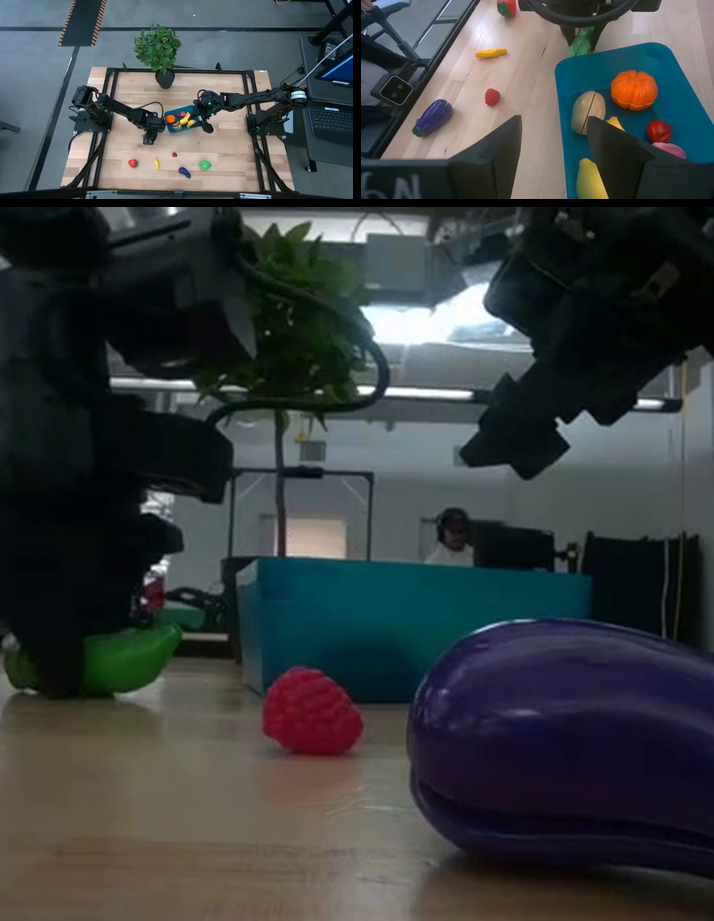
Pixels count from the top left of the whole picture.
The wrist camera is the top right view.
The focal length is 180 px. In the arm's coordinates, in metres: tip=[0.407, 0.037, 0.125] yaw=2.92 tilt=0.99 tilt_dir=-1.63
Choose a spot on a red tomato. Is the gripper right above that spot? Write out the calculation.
Red tomato: pixel (659, 131)
Going straight down, the gripper lands at: (571, 177)
Offset right in the picture ~ 0.103 m
Offset up in the picture ~ 0.036 m
Picture right, in the arm's axes = (cos(yaw), sin(yaw)) = (cos(2.92), sin(2.92)) = (-0.976, 0.220)
Picture up, in the arm's axes = (-sin(yaw), cos(yaw)) = (-0.220, -0.976)
Move = offset right * picture right + offset up * picture up = 0.103 * (-0.976, 0.220) + 0.036 * (-0.220, -0.976) = (-0.108, -0.012) m
Target = tip + move = (0.407, 0.037) + (-0.108, -0.012) = (0.299, 0.025) m
Length of the move = sqrt((-0.108)**2 + (-0.012)**2) = 0.109 m
Lined up (within 0.02 m)? 0.109 >= 0.02, so no
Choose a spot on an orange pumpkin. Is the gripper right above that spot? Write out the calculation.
Orange pumpkin: pixel (634, 88)
Going straight down, the gripper lands at: (571, 177)
Offset right in the picture ~ 0.086 m
Offset up in the picture ~ 0.083 m
Picture right, in the arm's axes = (cos(yaw), sin(yaw)) = (cos(2.92), sin(2.92)) = (-0.976, 0.220)
Picture up, in the arm's axes = (-sin(yaw), cos(yaw)) = (-0.220, -0.976)
Move = offset right * picture right + offset up * picture up = 0.086 * (-0.976, 0.220) + 0.083 * (-0.220, -0.976) = (-0.102, -0.062) m
Target = tip + move = (0.407, 0.037) + (-0.102, -0.062) = (0.305, -0.025) m
Length of the move = sqrt((-0.102)**2 + (-0.062)**2) = 0.119 m
Lined up (within 0.02 m)? 0.119 >= 0.02, so no
